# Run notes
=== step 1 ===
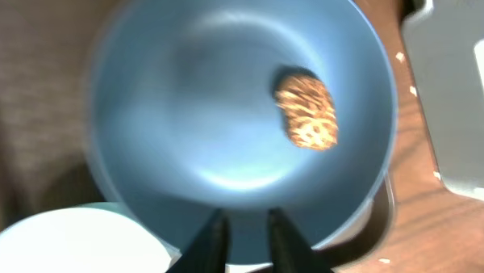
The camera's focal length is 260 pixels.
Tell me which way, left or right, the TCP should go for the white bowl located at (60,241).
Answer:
left
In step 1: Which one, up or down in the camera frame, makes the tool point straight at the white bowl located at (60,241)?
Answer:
down
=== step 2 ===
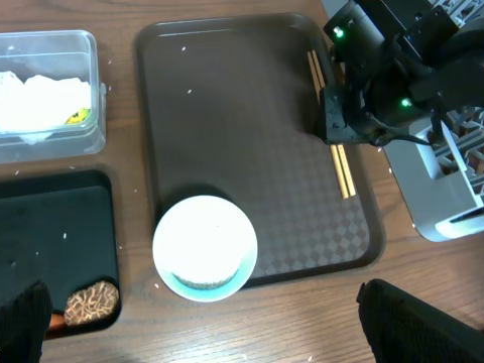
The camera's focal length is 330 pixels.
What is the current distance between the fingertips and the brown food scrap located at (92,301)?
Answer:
about 12.8 inches
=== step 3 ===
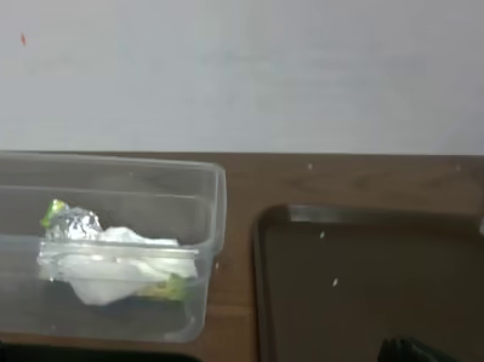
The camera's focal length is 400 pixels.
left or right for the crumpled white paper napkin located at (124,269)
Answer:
left
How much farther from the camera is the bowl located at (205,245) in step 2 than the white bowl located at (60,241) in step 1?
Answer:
9.7 inches
